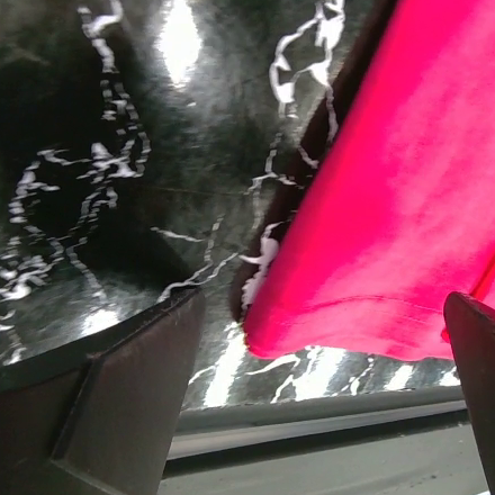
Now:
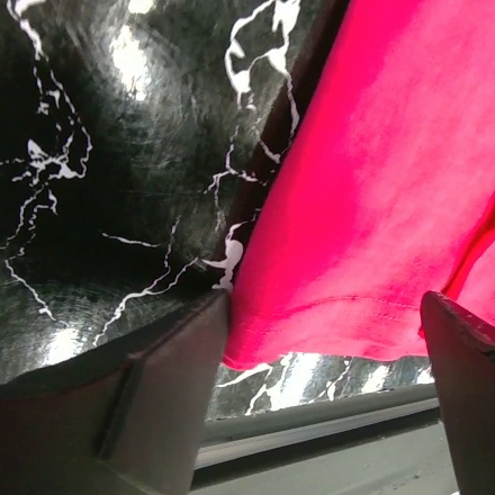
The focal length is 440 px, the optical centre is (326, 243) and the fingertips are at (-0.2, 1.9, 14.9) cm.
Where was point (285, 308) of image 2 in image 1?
[311, 304]
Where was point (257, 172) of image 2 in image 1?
[295, 176]
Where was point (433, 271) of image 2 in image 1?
[460, 277]
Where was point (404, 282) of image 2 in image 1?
[430, 286]
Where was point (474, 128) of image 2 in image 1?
out of view
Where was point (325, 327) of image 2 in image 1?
[351, 325]
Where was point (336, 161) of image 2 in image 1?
[370, 168]
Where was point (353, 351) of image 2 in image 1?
[377, 349]
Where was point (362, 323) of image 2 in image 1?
[387, 323]
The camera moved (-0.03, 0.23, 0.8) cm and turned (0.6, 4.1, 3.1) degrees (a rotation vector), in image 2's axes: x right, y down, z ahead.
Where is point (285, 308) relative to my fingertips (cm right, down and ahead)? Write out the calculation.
In image 1: (311, 304)
Lens distortion: small
With the camera's turn undone = (311, 304) rotated by (-0.6, -4.1, -3.1) degrees = (283, 311)
Disparity in y = 311 - 308 = 3 px, too small to triangulate
Depth by eye ≈ 15.2 cm
Right of the camera = (x - centre x) * depth / focal length = (285 - 326) * 15.2 / 440 = -1.4 cm
Down from the camera = (y - centre y) * depth / focal length = (308 - 243) * 15.2 / 440 = 2.2 cm
Offset = (right, down, depth) - fingertips = (-1.4, 2.2, 15.2) - (-0.2, 1.9, 14.9) = (-1.2, 0.3, 0.3) cm
Between the fingers? yes
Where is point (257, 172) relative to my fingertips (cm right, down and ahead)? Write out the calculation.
In image 1: (295, 176)
Lens distortion: small
With the camera's turn undone = (295, 176) rotated by (-0.6, -4.1, -3.1) degrees = (260, 183)
Disparity in y = 183 - 172 = 11 px
Pixels from centre = 183 - 243 = -60 px
Depth = (focal length * move down - pixels from centre * move ahead) / disparity = (440 * 0.23 - (-60) * 0.8) / 11 = (101.2 - (-48)) / 11 = 149.2 / 11 = 13.6 cm
Right of the camera = (x - centre x) * depth / focal length = (257 - 326) * 13.6 / 440 = -2.1 cm
Down from the camera = (y - centre y) * depth / focal length = (172 - 243) * 13.6 / 440 = -2.2 cm
Offset = (right, down, depth) - fingertips = (-2.1, -2.2, 13.6) - (-0.2, 1.9, 14.9) = (-1.9, -4.1, -1.3) cm
Between the fingers? no
